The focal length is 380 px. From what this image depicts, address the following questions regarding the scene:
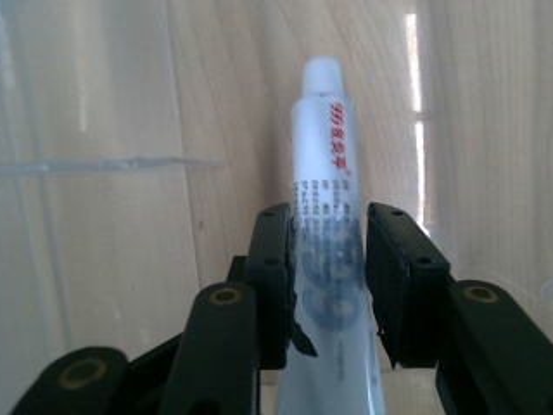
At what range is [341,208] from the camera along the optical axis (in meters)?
0.098

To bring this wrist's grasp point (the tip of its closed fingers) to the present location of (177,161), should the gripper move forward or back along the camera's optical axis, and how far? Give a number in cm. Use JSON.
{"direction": "forward", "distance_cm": 3.5}

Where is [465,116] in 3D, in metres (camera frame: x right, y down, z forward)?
(0.075, -0.036, 0.145)

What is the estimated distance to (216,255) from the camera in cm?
15.1

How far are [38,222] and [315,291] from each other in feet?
0.381

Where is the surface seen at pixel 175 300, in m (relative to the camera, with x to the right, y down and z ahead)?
(-0.040, 0.037, 0.153)

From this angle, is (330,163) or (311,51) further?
(311,51)

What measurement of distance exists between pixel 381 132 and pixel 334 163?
5.4 cm

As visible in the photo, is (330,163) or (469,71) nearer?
(330,163)

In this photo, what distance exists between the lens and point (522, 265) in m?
0.153

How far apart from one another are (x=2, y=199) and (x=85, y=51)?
0.212ft

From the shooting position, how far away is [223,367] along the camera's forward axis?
54mm

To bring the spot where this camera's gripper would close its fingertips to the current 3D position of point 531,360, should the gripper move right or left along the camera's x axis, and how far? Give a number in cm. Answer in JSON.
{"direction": "right", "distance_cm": 2.1}

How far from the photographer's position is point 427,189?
0.487ft

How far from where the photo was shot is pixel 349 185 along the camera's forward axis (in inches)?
3.97

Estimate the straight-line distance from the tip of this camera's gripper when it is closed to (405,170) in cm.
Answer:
5.6

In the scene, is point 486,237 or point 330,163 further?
point 486,237

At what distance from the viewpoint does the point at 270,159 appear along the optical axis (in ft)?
0.482

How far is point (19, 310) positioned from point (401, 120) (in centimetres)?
16.9

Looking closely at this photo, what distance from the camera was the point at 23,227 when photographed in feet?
0.490

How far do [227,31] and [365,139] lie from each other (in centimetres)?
6.6

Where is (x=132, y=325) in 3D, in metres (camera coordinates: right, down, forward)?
(-0.058, 0.048, 0.154)

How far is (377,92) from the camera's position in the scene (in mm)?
144

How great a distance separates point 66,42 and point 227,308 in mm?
128

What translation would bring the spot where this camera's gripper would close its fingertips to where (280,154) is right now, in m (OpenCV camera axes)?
(-0.014, -0.029, 0.035)
